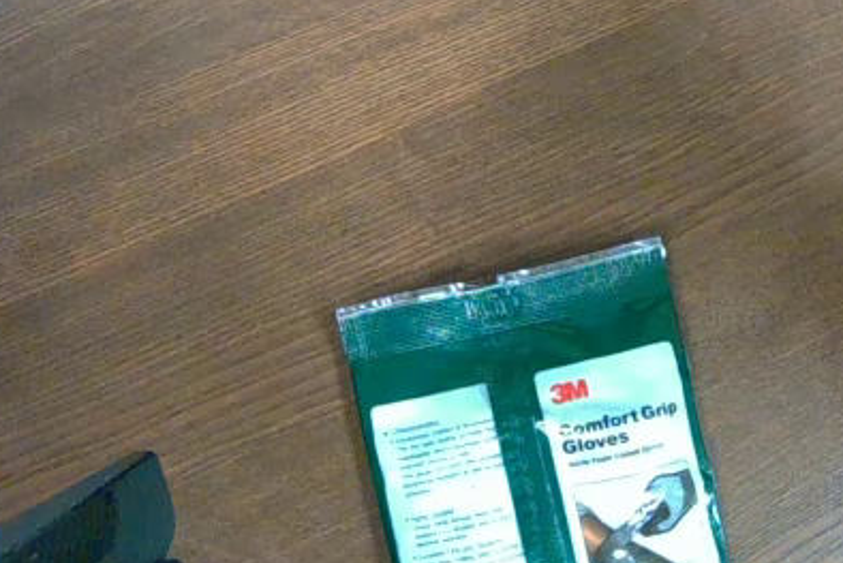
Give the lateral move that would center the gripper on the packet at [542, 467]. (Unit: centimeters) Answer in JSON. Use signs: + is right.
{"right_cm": 1.0}
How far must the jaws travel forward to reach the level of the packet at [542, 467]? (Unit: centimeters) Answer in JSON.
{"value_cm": 14.4}
